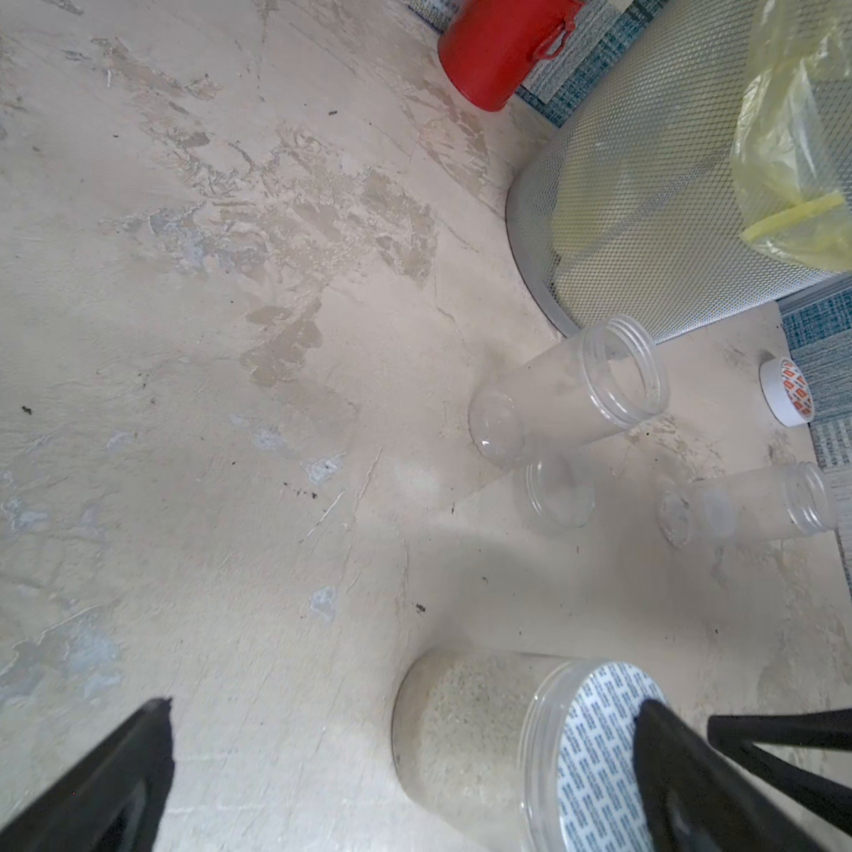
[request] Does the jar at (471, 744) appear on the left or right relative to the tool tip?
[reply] Right.
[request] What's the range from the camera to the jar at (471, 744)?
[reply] 0.212 metres.
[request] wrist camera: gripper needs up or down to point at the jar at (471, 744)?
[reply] Down.
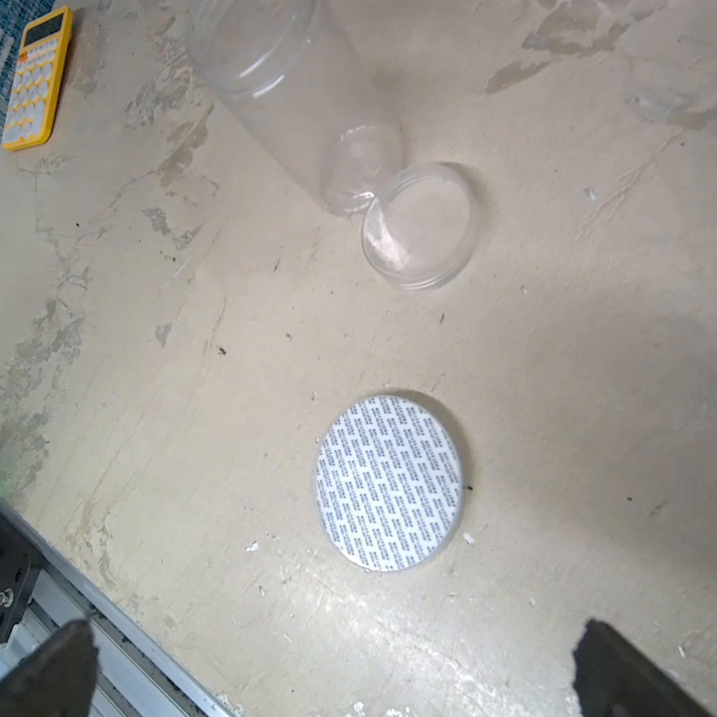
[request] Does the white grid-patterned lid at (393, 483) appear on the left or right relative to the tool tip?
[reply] Right.
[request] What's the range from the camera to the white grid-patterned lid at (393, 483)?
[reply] 0.254 metres.
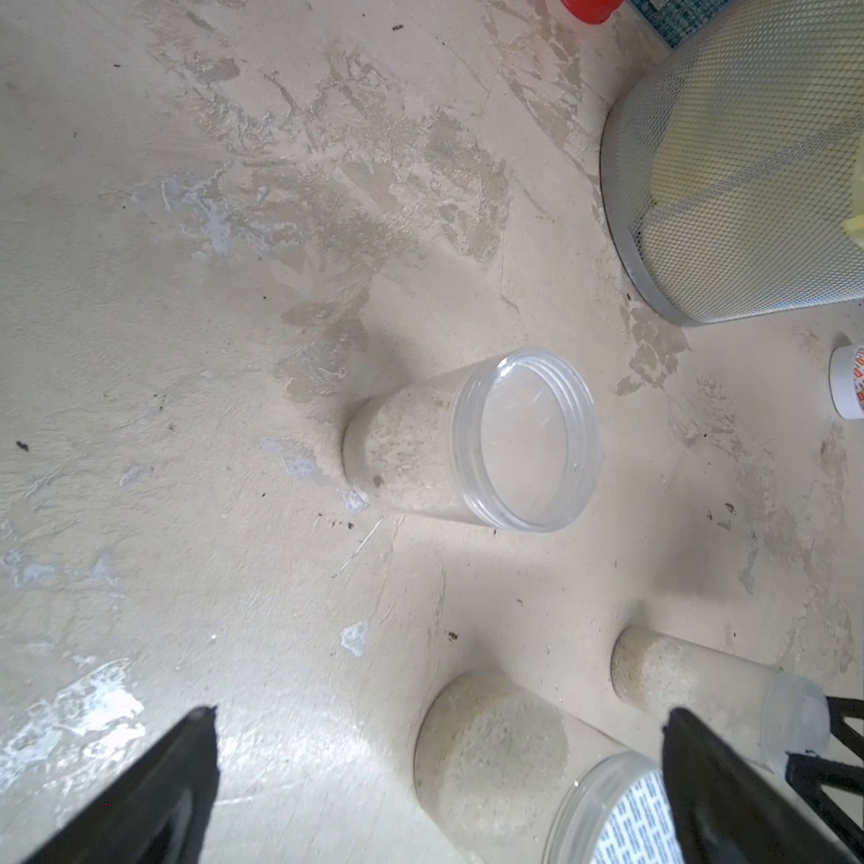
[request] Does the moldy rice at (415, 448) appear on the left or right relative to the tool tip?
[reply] Left.
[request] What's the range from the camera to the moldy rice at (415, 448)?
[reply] 0.197 metres.
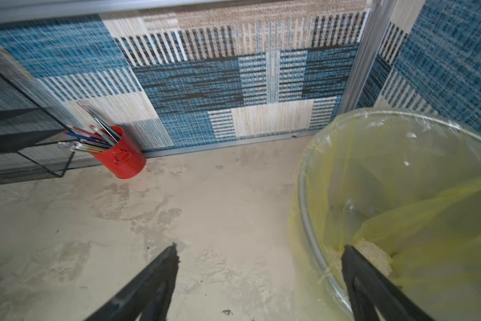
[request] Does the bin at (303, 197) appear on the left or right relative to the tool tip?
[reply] Right.
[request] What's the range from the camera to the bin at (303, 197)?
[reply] 0.192 metres.
